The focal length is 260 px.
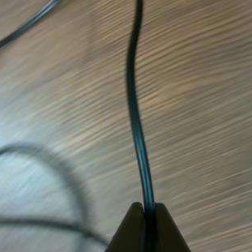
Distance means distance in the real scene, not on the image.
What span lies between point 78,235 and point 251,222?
0.383 ft

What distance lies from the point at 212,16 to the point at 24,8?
0.12 m

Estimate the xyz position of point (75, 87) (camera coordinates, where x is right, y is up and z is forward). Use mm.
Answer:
(-33, 26, 179)

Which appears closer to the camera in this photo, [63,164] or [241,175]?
[241,175]

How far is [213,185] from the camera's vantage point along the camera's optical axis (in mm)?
167

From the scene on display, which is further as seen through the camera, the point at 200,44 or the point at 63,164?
the point at 63,164

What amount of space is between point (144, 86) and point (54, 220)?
0.11 m

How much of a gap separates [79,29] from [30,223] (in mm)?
139

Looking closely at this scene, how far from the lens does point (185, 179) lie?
0.17 m

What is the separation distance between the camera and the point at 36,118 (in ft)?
0.61

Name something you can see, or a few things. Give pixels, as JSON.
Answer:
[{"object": "single black strand", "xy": [135, 112]}]

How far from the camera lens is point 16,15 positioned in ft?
0.60

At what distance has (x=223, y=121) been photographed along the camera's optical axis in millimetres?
162

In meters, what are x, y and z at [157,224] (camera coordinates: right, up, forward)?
(0.009, -0.028, 0.074)

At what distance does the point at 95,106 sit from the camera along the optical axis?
0.582 feet

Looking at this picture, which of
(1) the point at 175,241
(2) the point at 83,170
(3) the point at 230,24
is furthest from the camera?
(2) the point at 83,170

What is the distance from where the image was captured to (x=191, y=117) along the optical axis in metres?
0.17

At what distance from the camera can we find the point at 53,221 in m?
0.19
